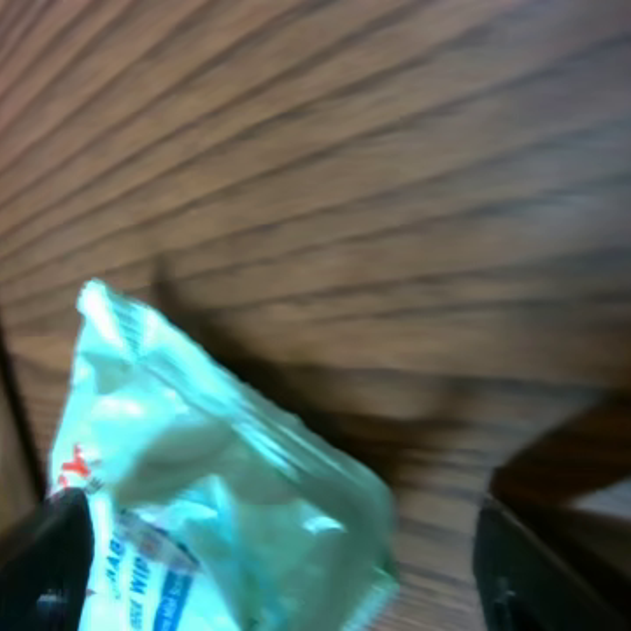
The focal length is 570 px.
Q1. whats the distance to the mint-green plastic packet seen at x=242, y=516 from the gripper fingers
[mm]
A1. 8 mm.

